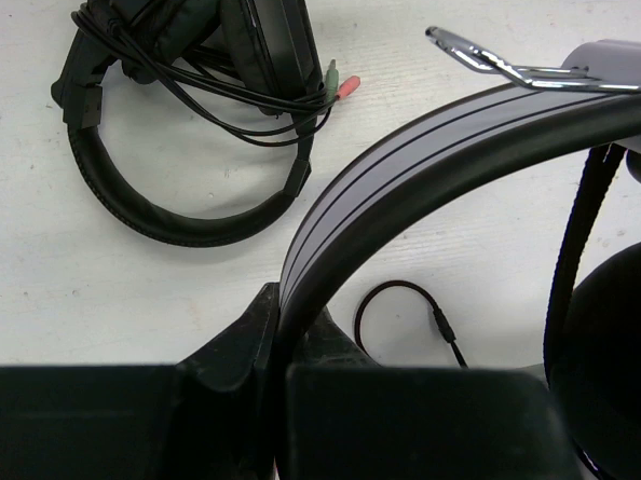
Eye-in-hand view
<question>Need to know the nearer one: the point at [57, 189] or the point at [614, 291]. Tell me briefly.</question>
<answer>The point at [614, 291], I think.</answer>
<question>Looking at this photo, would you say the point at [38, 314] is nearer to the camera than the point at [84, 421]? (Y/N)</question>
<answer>N.</answer>
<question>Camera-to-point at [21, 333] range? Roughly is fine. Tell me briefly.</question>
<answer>12 in, roughly.</answer>
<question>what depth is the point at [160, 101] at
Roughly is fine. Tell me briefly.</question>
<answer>Roughly 11 in.</answer>
